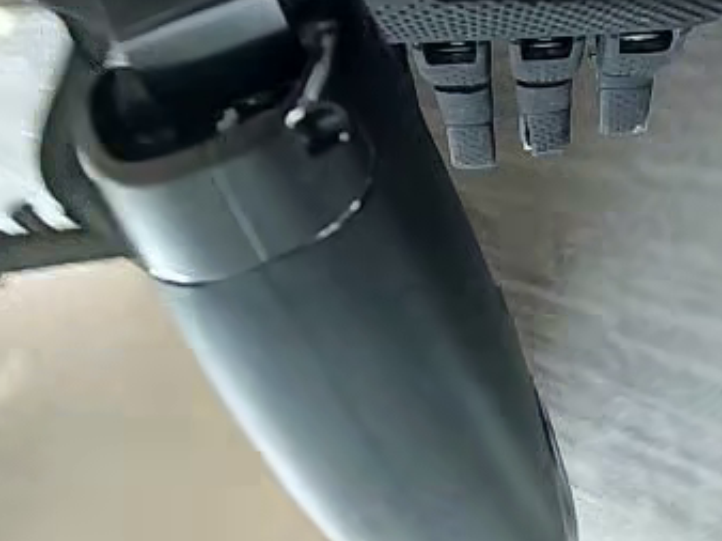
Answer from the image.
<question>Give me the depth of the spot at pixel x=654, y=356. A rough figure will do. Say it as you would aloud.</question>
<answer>Six hundred eighty-six millimetres.</answer>
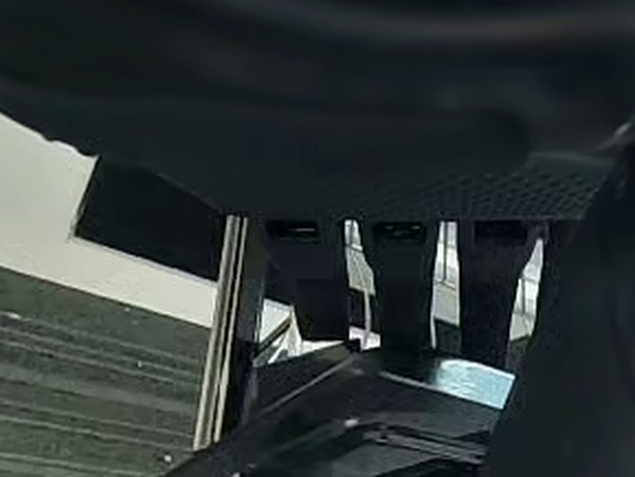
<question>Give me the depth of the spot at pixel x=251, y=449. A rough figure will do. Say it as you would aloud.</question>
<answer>One hundred eighty-five millimetres.</answer>
